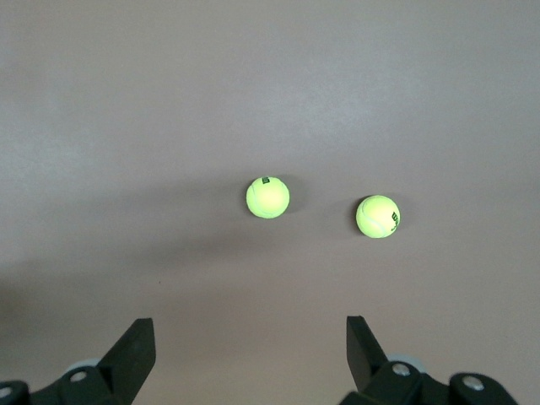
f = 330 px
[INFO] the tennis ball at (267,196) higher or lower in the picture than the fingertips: higher
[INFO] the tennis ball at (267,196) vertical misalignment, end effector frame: up 33 millimeters
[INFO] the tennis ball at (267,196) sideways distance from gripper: right 6 millimeters
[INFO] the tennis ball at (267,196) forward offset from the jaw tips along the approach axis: 337 millimeters
